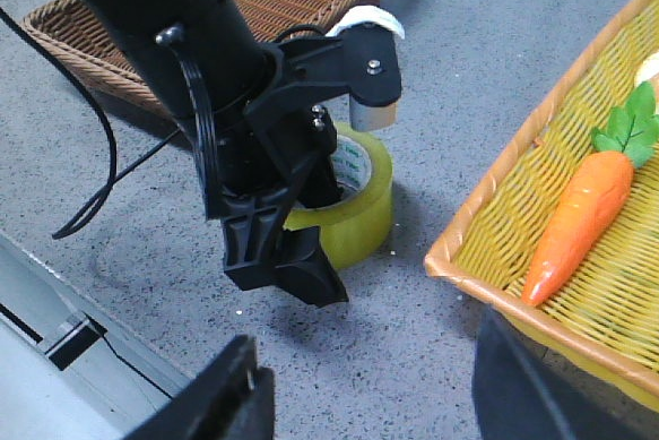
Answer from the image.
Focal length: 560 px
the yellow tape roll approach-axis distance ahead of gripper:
24.2cm
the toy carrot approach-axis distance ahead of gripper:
25.7cm
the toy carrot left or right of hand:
Right
